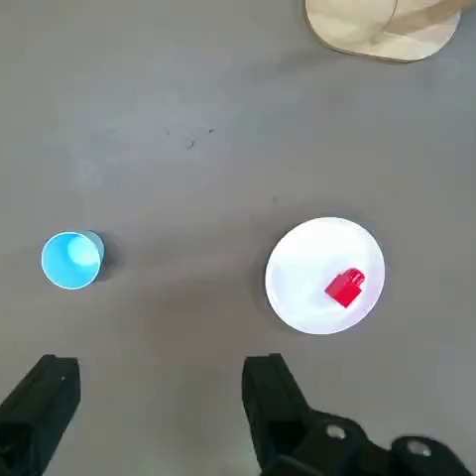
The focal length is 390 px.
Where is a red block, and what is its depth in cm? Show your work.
Position in the image: (345, 288)
Opposite edges: (335, 298), (359, 272)
Apparent span = √((359 − 335)² + (298 − 272)²) = 35 px
Actual span ≈ 5.5 cm
Distance = focal length × actual span / apparent span = 390 × 5.5 / 35 = 61.3 cm
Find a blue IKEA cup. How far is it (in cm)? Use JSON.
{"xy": [71, 253], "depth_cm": 57.0}
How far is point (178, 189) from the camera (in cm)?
56.8
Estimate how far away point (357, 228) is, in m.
0.57
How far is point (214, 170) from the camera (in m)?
0.56
